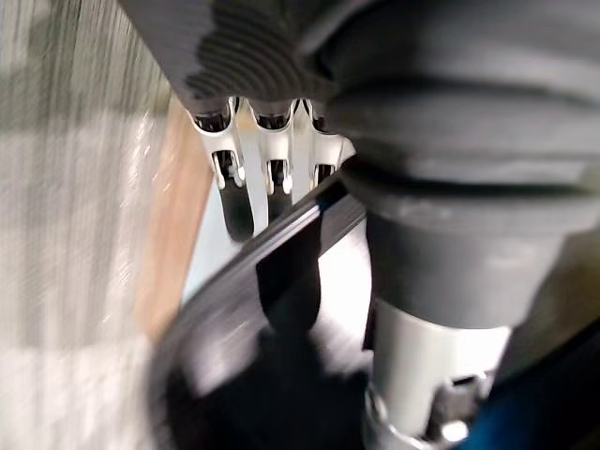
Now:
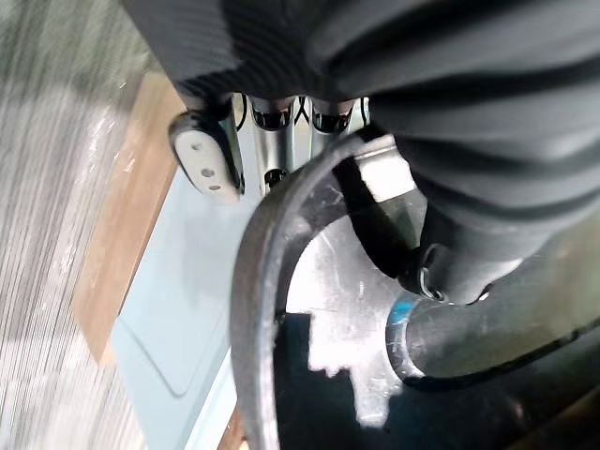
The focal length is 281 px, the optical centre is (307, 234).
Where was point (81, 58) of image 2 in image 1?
[111, 88]
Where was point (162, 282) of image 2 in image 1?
hidden
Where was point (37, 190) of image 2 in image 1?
[91, 216]
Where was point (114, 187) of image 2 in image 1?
[157, 207]
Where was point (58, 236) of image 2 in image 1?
[115, 254]
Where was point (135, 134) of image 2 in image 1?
[169, 156]
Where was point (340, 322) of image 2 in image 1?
hidden
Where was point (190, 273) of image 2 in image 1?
hidden
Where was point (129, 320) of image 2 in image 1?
hidden
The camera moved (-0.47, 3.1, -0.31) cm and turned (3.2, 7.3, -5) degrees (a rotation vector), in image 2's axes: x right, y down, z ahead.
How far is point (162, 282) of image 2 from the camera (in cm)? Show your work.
Same point in image 1: hidden, so can't triangulate
Depth by eye ≈ 34.3 cm
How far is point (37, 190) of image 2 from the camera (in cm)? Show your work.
Same point in image 1: (91, 216)
Lens distortion: small
Without the rotation = (91, 216) rotated by (-3.2, -7.3, 5) degrees = (31, 208)
Shift in y = 208 − 190 = 18 px
Pixels from centre = 208 − 234 = -26 px
Depth = (focal length × move down − pixels from centre × move ahead) / shift = (281 × 3.1 − (-26) × (-0.31)) / 18 = (871.1 − 8.06) / 18 = 863.04 / 18 = 47.9 cm
